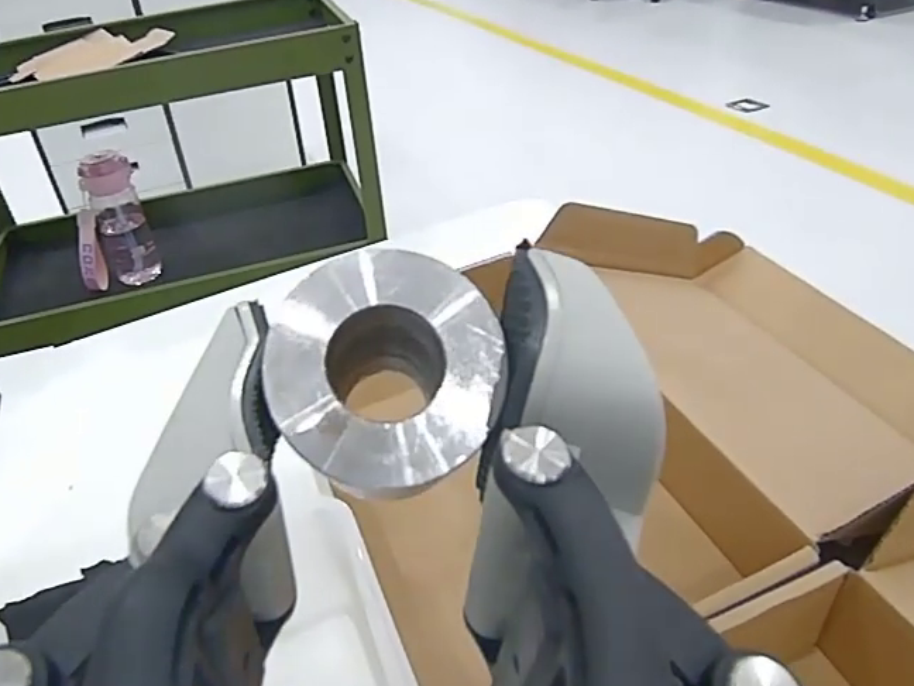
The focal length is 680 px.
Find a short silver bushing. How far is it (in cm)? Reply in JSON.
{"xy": [371, 311], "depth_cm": 11.5}
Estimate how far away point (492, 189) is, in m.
2.059
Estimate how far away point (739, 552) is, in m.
0.382
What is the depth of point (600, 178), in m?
2.044
